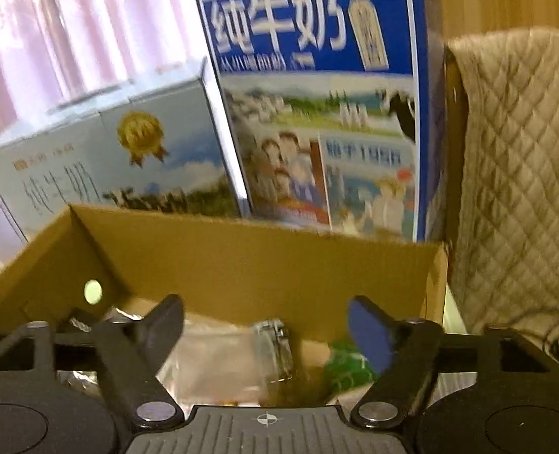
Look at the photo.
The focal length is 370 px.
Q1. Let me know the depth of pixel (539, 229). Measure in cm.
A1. I'd estimate 47.0 cm.

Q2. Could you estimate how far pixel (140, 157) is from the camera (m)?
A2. Estimated at 0.359 m.

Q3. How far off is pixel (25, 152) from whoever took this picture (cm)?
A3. Its depth is about 33.3 cm.

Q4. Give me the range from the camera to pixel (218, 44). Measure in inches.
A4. Somewhere near 13.9 in.

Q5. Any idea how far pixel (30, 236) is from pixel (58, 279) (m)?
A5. roughly 0.127 m

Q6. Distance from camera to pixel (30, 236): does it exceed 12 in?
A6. yes

